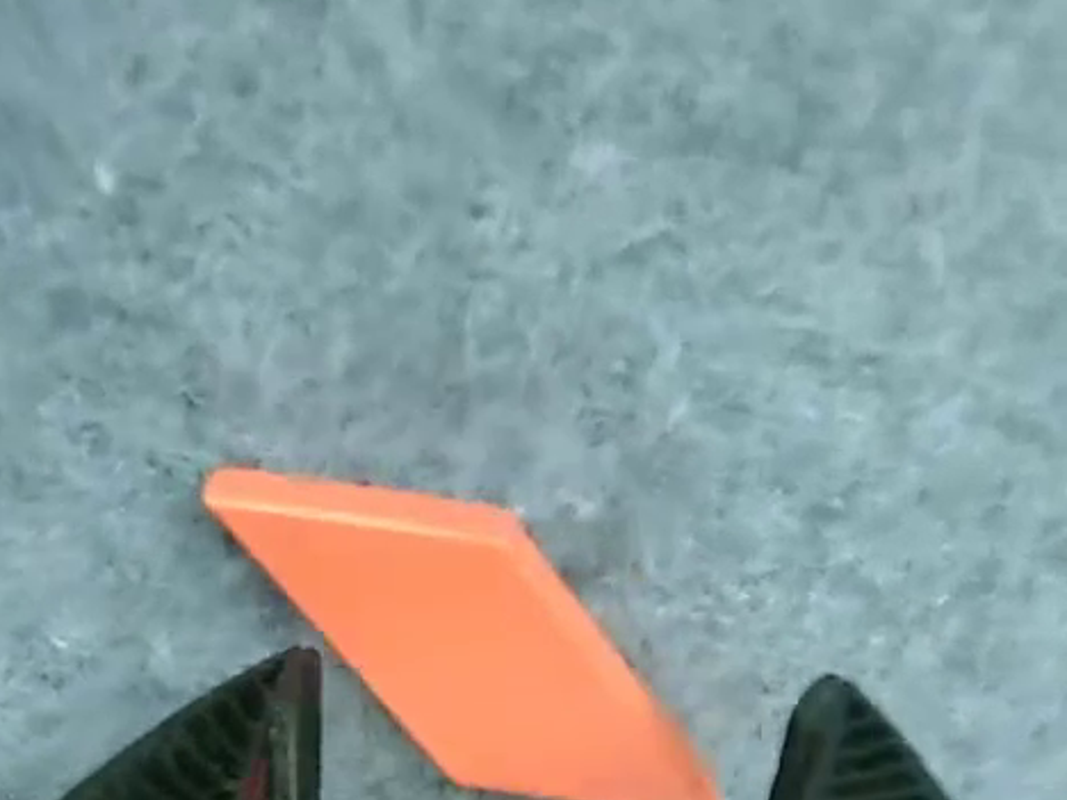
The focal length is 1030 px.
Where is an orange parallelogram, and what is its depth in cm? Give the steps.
Pixel: (434, 593)
Endpoints: (393, 712), (553, 569)
Span in the image = sqrt((553 - 393)^2 + (712 - 569)^2) = 215 px
Real span ≈ 2.7 cm
Distance from the camera = focal length * real span / span in the image = 1030 * 2.7 / 215 = 12.9 cm
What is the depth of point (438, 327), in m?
0.119
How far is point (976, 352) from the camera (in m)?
0.120
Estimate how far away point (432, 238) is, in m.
0.116
